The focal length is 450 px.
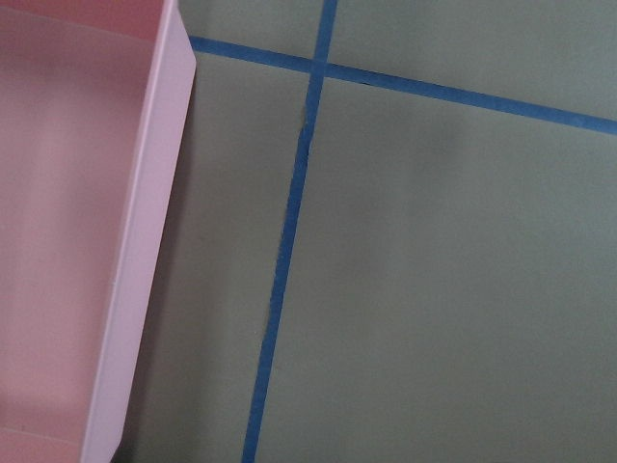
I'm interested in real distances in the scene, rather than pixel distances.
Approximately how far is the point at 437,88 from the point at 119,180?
24.5 cm

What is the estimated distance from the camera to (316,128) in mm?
332

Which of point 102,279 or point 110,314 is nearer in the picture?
point 110,314

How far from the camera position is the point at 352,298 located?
0.341 meters

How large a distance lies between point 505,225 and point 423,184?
71 mm

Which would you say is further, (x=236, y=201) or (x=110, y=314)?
(x=236, y=201)

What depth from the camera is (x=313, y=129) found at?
1.090 ft

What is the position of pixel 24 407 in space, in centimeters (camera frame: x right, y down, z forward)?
(-21.3, 13.3, 33.2)

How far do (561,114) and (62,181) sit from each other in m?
0.375

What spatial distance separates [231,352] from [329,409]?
87 mm

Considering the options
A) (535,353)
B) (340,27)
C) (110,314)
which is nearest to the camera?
(110,314)

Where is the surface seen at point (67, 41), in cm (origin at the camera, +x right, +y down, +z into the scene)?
(-17.3, -13.4, 31.7)

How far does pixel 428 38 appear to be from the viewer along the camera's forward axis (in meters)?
0.331

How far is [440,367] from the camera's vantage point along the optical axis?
0.347m

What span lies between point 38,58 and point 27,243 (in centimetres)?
13.3

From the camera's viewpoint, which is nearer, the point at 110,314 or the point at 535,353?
the point at 110,314

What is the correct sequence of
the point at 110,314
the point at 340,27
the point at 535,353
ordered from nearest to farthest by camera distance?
the point at 110,314
the point at 340,27
the point at 535,353

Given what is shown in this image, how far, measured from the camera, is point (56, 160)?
322 millimetres

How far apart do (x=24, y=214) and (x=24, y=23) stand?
0.136m

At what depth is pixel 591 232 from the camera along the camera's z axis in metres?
0.345

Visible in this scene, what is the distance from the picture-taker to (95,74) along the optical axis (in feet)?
1.049

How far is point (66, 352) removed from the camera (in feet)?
1.086

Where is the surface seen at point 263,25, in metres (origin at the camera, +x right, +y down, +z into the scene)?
(-0.034, -0.149, 0.325)
